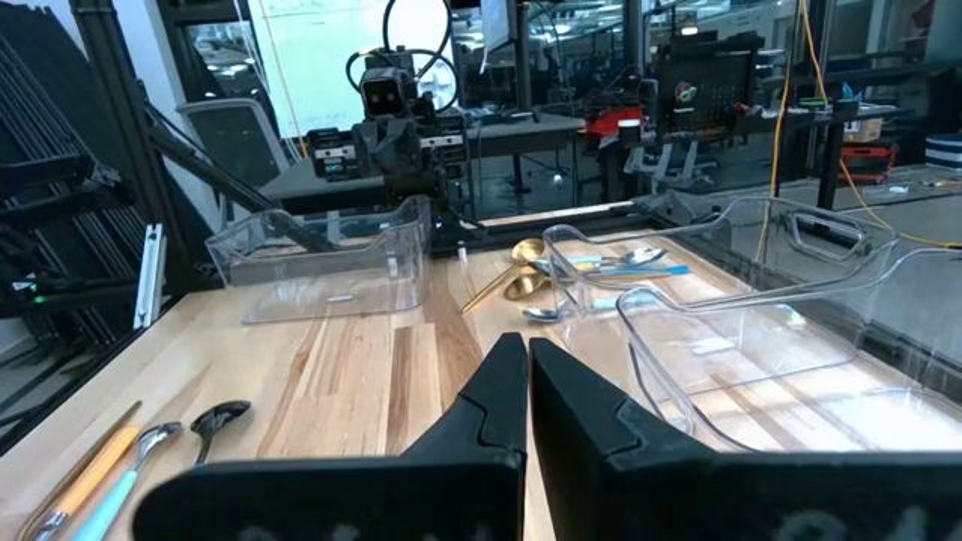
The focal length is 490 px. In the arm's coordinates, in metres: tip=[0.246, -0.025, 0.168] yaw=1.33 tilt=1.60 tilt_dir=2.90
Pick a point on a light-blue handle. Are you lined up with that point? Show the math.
Light-blue handle: pixel (98, 517)
Spot straight below the gripper: below the image
Error right in the image: about -0.286 m
Error up in the image: about 0.147 m
Image right, in the arm's axes = (cos(yaw), sin(yaw)) = (cos(1.33), sin(1.33)) = (0.238, 0.971)
Image up, in the arm's axes = (-sin(yaw), cos(yaw)) = (-0.971, 0.238)
Move = error right * image right + error up * image up = -0.286 * (0.238, 0.971) + 0.147 * (-0.971, 0.238) = (-0.211, -0.243) m
Goal = tip + move = (0.246, -0.025) + (-0.211, -0.243) = (0.035, -0.268) m
Length of the move = sqrt((-0.211)^2 + (-0.243)^2) = 0.322 m
Lined up (within 0.02 m)? 0.322 >= 0.02, so no
